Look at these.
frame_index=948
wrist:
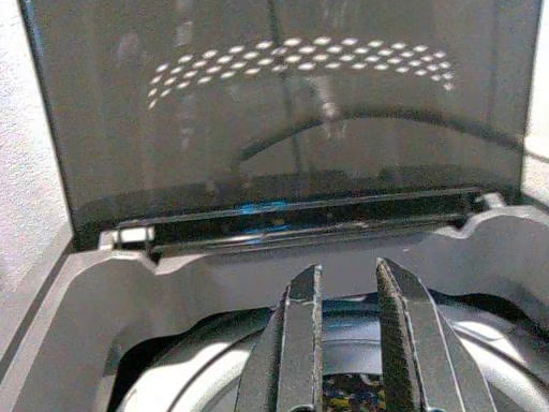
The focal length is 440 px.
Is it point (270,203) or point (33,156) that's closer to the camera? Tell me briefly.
Point (270,203) is closest.

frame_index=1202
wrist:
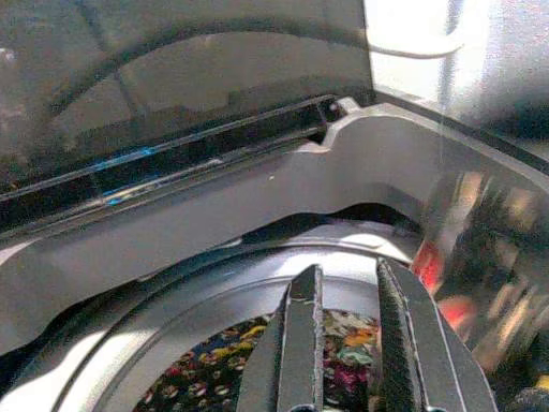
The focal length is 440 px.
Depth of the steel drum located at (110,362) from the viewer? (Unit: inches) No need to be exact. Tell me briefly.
Looks like 16 inches.

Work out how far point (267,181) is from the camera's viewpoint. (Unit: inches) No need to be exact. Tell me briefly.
Point (267,181) sits about 15 inches away.

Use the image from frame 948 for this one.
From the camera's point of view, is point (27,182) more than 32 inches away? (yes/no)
No

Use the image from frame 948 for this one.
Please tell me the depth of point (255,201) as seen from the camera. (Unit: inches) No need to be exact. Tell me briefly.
Approximately 16 inches.

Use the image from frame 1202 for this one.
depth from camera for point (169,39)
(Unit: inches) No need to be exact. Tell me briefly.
About 13 inches from the camera.

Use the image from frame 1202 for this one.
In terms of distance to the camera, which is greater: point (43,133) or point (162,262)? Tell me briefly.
That's point (162,262).

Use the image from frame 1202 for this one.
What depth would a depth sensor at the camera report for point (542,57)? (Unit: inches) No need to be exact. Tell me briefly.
It's about 24 inches away.

